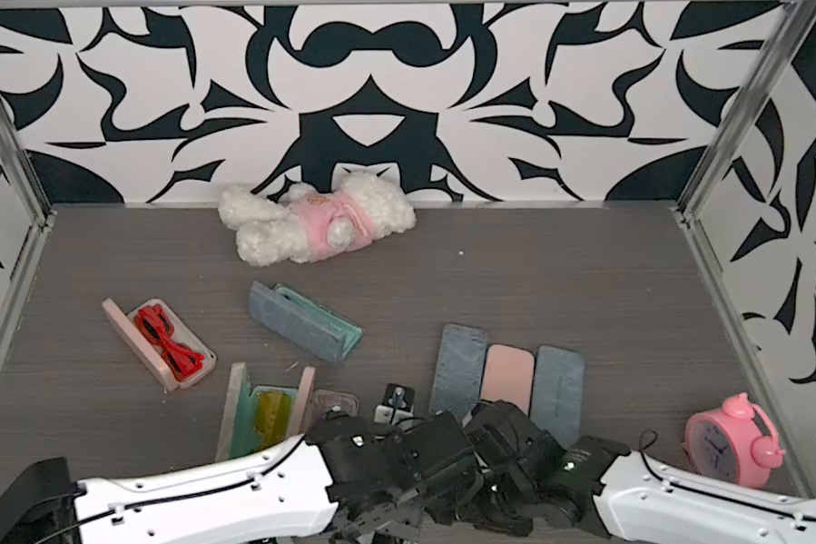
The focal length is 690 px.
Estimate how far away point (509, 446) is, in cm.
67.0
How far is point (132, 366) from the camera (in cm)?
101.3
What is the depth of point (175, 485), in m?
0.47
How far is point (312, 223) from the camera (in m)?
1.08
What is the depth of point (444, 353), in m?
1.00
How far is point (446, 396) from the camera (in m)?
0.96
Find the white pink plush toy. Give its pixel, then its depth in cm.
(307, 222), 107.9 cm
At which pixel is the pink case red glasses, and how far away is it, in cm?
(178, 358), 100.7 cm
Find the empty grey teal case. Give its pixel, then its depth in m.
(290, 312), 0.991 m
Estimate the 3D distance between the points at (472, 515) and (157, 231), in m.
0.76
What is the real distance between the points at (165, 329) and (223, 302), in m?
0.10
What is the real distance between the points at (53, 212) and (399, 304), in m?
0.65
